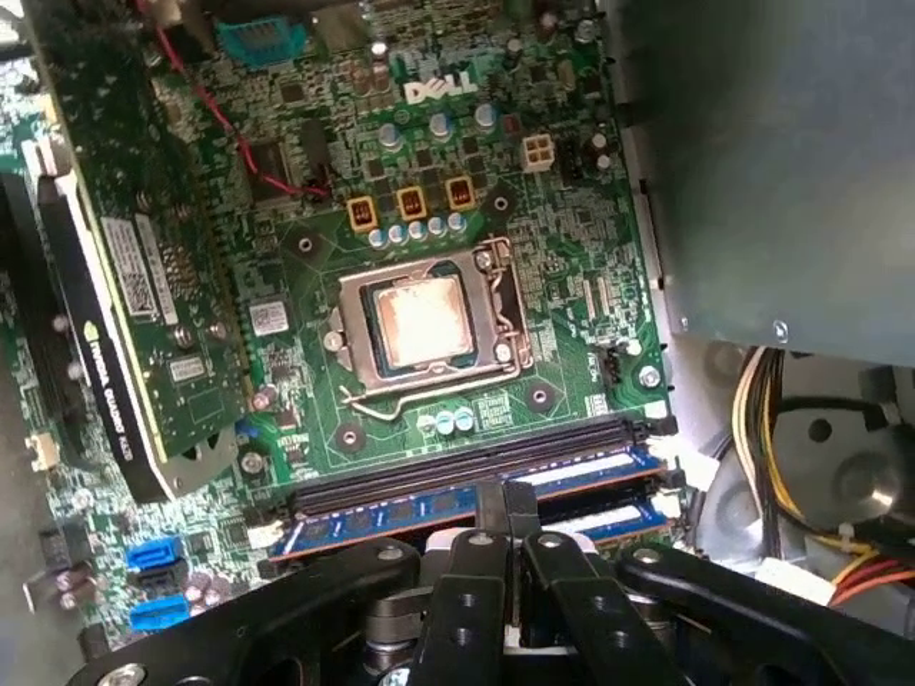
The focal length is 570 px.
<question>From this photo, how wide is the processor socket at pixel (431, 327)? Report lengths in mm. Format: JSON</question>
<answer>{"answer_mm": 51}</answer>
